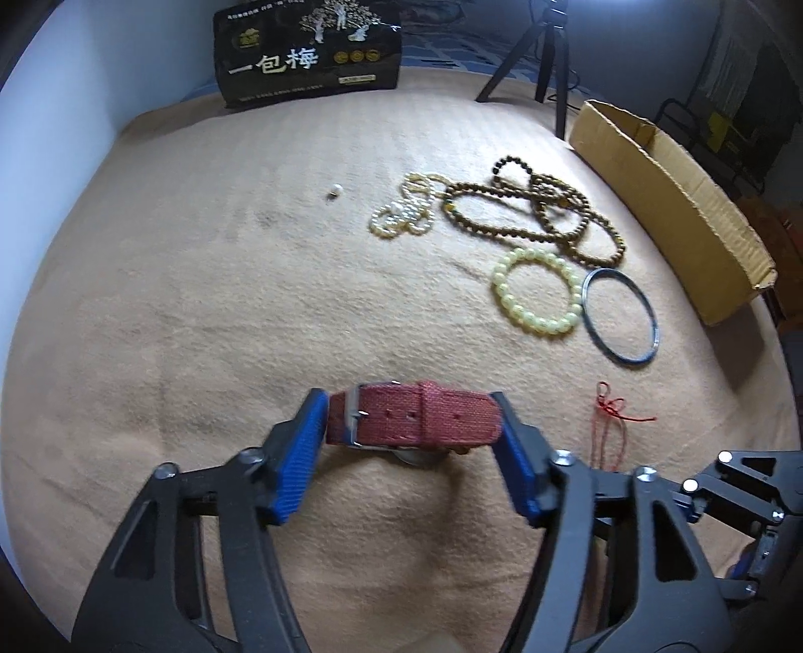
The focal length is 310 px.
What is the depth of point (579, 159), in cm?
26.8
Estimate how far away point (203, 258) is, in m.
0.171
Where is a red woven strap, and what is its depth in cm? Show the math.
Pixel: (425, 416)
Edge pixels: (427, 449), (431, 381)
Apparent size = √((431 - 427)² + (449 - 381)²) = 68 px
Actual size ≈ 2.0 cm
Distance from the camera = focal length × actual size / apparent size = 310 × 2.0 / 68 = 9.1 cm
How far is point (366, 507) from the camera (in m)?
0.113
